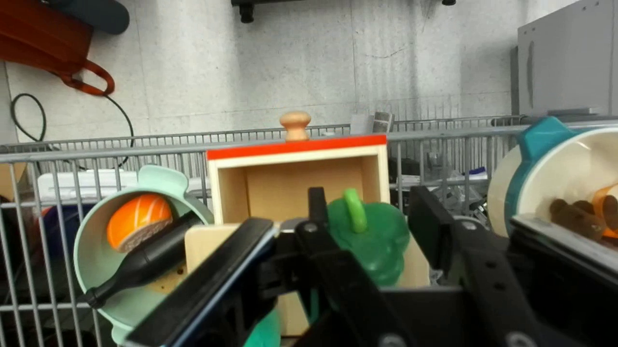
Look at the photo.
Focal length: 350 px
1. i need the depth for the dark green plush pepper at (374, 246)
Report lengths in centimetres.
It's about 16.1 centimetres away.
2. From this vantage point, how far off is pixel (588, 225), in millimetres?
The camera is 282 millimetres from pixel (588, 225).
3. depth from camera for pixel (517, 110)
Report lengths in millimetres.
955 millimetres from the camera.
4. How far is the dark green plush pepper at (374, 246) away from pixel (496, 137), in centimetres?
Around 21.3 centimetres.
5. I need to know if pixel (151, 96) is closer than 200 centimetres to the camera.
yes
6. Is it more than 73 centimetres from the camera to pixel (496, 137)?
no
